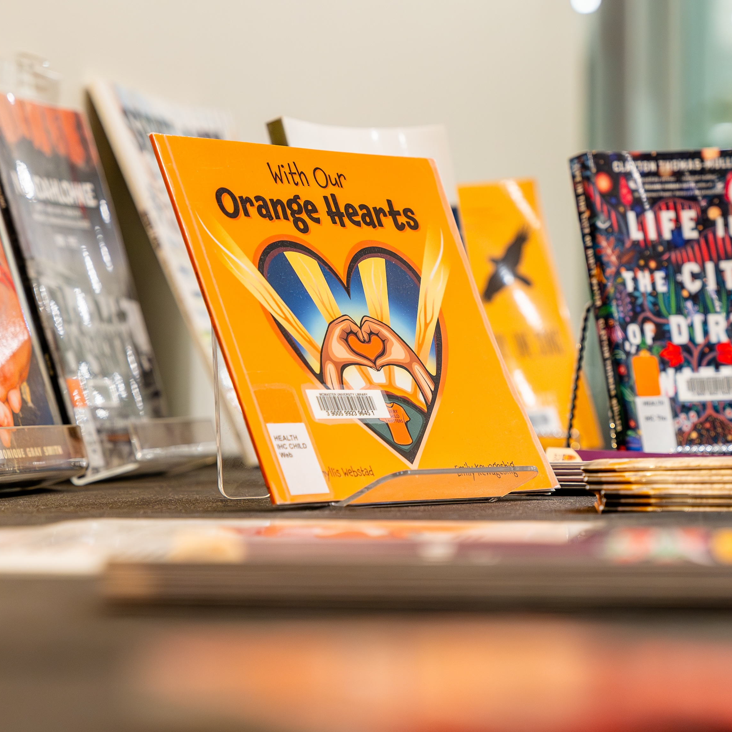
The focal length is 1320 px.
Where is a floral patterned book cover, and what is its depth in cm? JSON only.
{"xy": [689, 298], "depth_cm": 89.3}
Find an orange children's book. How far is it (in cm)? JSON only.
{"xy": [347, 318], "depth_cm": 74.6}
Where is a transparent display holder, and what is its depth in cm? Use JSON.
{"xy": [391, 482], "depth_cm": 70.5}
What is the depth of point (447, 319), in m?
0.783
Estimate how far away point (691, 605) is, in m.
0.458
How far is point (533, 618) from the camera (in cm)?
45.8
